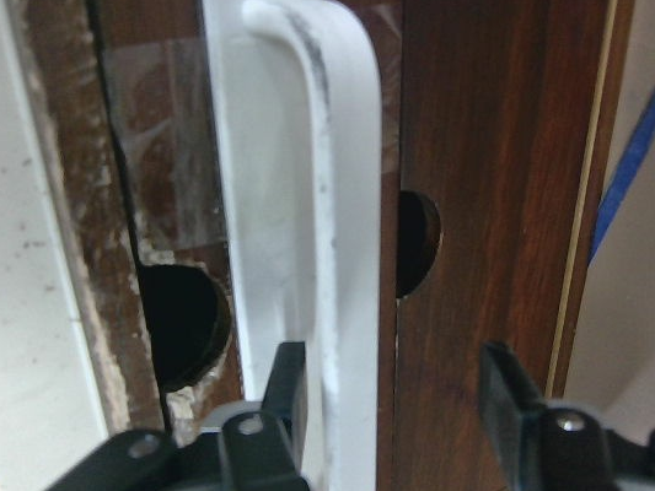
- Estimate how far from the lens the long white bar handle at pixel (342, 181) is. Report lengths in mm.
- 113 mm.
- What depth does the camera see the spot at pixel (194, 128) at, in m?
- 0.127 m.
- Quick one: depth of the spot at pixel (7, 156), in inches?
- 4.5 in.
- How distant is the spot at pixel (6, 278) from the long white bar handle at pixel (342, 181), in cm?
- 7.4 cm.
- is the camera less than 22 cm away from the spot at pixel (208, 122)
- Yes.
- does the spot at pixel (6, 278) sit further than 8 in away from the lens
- No.
